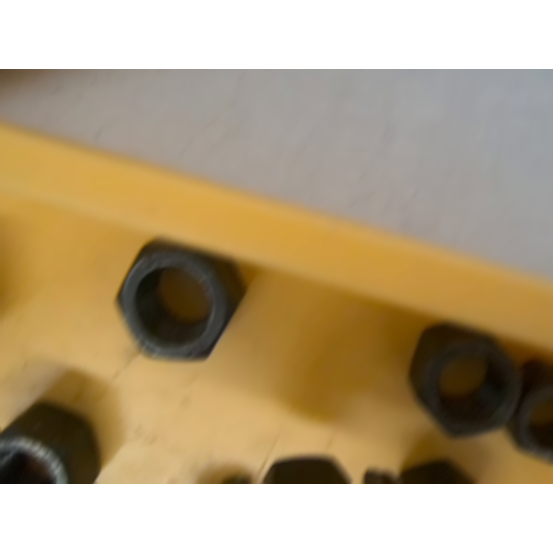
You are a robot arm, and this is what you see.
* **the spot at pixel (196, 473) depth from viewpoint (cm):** 12.6
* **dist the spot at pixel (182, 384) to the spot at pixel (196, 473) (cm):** 2.2
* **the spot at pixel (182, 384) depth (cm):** 12.1
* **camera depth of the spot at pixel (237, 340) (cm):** 11.7
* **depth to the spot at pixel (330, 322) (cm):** 11.3
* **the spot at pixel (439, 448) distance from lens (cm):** 11.7
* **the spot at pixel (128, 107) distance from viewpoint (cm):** 10.8
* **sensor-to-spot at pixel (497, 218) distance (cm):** 10.5
